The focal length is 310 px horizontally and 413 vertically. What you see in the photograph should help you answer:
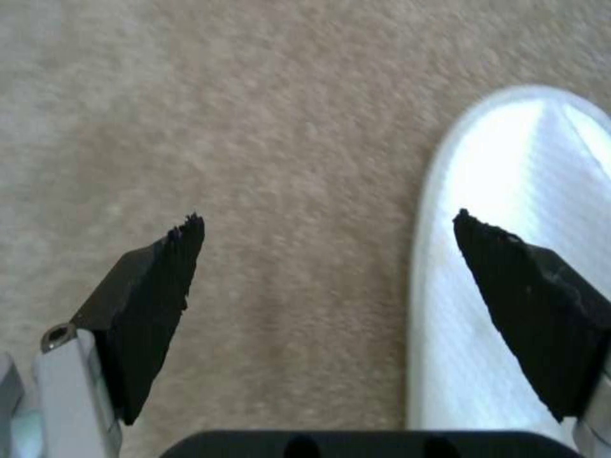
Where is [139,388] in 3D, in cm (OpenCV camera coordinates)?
(-4.4, 3.1, 8.0)

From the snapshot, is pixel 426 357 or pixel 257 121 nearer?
pixel 426 357

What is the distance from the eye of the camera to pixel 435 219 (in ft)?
0.55

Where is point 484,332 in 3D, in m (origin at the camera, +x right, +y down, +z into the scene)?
(0.088, 0.038, 0.152)

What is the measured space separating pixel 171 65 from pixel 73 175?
9.5cm

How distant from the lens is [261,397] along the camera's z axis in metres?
0.15

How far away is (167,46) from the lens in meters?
0.25

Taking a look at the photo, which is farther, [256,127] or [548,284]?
[256,127]

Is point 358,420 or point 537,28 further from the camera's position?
point 537,28

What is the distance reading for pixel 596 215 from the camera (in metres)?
0.16

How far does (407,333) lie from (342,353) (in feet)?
0.12

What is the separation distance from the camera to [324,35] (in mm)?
222

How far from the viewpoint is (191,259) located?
114 mm

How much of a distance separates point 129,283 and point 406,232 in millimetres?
134

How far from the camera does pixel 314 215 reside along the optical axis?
177 mm

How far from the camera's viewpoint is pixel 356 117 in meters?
0.19

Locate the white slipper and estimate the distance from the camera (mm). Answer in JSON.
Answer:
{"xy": [509, 184], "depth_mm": 170}

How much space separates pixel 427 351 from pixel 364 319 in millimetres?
32
